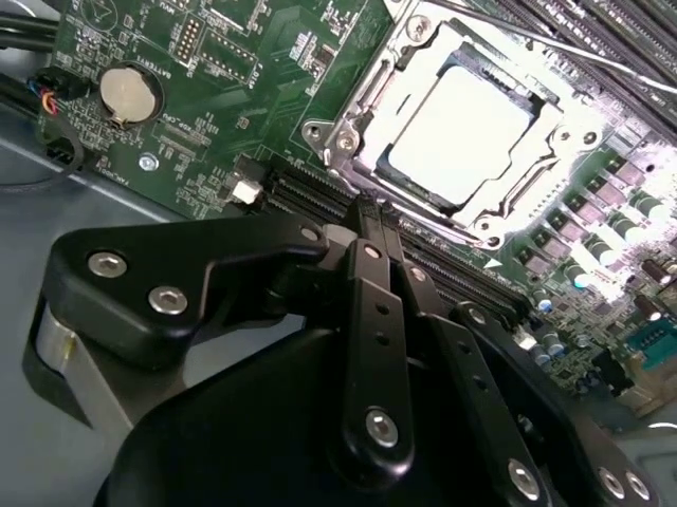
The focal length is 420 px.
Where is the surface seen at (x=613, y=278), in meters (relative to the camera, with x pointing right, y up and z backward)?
(0.133, -0.013, -0.200)

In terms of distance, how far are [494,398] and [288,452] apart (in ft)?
0.139

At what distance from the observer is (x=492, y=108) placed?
152 mm

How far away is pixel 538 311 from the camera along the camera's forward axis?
201 millimetres

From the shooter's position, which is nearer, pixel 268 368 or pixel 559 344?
pixel 268 368

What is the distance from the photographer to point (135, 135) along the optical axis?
0.167m

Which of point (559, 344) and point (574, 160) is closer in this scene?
point (574, 160)

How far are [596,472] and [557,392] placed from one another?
0.077 feet

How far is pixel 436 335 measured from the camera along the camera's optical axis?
0.309 ft

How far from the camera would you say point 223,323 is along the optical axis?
9.8 cm

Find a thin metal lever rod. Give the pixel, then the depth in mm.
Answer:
[571,49], 147 mm

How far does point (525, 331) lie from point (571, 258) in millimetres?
40

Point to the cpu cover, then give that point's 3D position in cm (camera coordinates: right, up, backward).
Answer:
[358, 119], at (0.8, 5.0, -15.8)

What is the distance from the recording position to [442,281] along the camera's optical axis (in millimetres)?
200

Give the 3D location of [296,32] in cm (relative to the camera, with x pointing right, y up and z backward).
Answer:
(-1.4, 7.8, -14.7)

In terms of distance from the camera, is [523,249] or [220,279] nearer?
[220,279]

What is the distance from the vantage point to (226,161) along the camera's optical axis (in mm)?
172

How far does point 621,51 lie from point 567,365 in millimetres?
162

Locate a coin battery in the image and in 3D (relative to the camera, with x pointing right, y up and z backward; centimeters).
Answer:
(128, 93), at (-7.7, 5.8, -15.3)

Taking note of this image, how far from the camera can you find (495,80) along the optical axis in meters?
0.151
